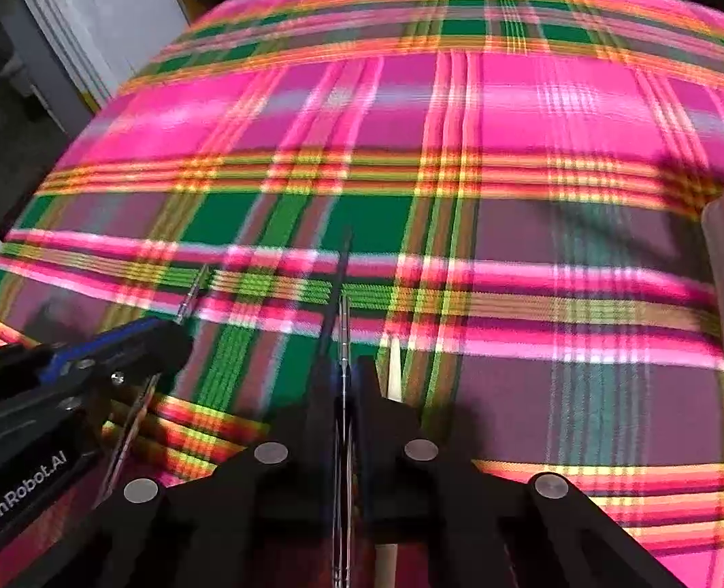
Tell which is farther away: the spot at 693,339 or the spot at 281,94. spot at 281,94
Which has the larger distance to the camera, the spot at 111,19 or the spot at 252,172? spot at 111,19
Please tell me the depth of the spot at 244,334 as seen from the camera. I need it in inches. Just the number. 6.6
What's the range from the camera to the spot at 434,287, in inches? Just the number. 6.3
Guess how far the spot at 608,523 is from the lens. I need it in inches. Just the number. 2.3
